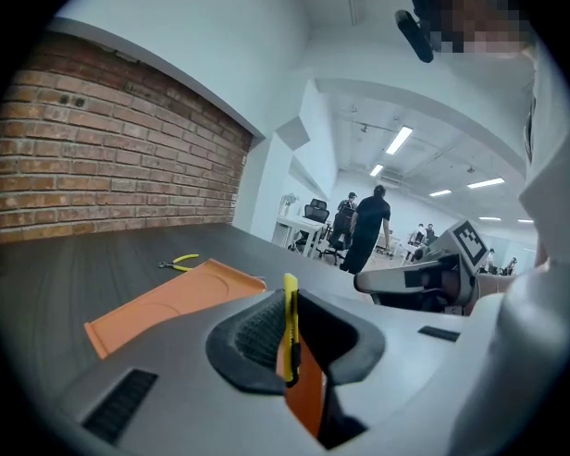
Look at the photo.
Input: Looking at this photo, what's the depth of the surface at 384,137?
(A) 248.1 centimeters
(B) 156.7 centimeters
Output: (A)
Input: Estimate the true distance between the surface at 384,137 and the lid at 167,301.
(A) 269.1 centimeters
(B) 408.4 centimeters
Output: (B)
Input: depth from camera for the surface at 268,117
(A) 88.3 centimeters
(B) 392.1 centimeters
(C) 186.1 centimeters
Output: (A)
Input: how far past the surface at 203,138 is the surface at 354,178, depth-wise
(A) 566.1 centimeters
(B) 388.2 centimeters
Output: (B)
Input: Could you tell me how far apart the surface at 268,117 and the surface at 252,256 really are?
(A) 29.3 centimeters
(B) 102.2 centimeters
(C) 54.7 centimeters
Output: (B)
